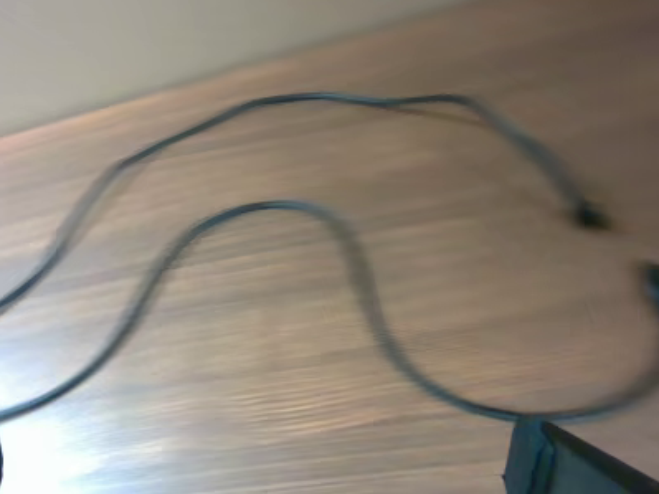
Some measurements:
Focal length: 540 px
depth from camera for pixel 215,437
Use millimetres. approximately 344 millimetres
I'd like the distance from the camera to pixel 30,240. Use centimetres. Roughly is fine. approximately 47 centimetres
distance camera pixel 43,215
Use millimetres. approximately 483 millimetres
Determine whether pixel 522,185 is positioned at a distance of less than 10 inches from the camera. nope
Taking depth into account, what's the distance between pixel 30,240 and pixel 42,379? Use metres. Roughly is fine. approximately 0.15 metres
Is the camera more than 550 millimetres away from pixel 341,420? nope
